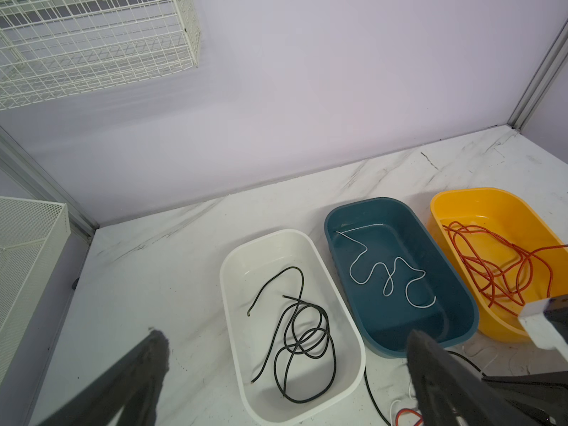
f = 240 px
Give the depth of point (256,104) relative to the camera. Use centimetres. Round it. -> 50 cm
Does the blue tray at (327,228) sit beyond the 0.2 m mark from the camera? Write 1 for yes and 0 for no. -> 1
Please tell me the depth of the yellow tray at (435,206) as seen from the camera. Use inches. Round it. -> 17 in
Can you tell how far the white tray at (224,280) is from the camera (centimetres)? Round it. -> 39 cm
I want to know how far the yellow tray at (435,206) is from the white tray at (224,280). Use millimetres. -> 400 mm
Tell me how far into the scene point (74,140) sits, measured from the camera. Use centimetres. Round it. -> 48 cm
